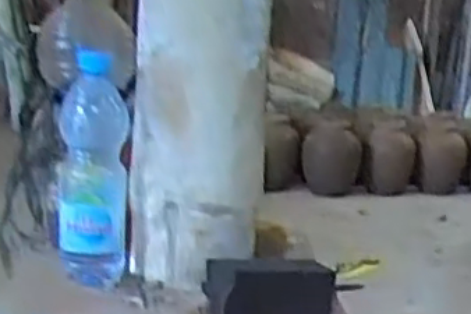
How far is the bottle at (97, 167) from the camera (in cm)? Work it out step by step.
Edge pixels: (95, 50), (89, 285)
True size ≈ 24.3 cm
Apparent size = √((95 − 89)² + (285 − 50)²) = 235 px
Focal length ≈ 850 px
Distance from the camera = focal length × true size ÷ apparent size = 850 × 24.3 ÷ 235 = 87.9 cm
